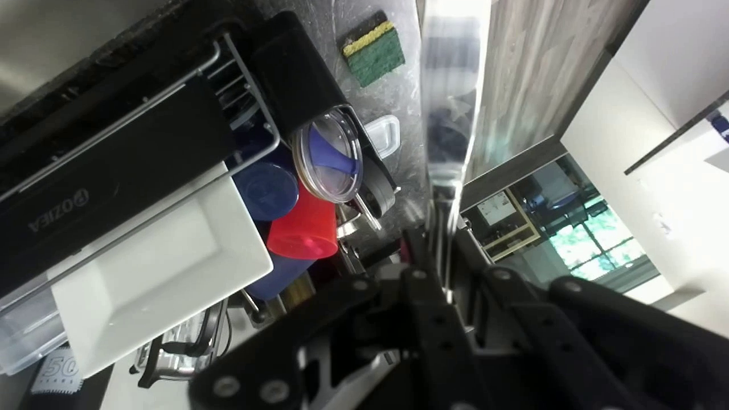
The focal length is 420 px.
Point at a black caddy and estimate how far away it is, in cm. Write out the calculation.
Location: (297, 68)
Edge pixels: (260, 86), (319, 55)
Apparent size = sqrt((319 - 260)**2 + (86 - 55)**2) = 67 px
True size ~ 5.7 cm
Depth = focal length * true size / apparent size = 420 * 5.7 / 67 = 35.7 cm
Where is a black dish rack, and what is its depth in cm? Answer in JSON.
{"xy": [159, 148], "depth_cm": 34.9}
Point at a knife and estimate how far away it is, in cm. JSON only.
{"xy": [449, 131], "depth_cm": 14.9}
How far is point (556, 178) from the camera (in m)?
5.597
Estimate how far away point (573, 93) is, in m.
4.126
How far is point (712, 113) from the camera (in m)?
2.456
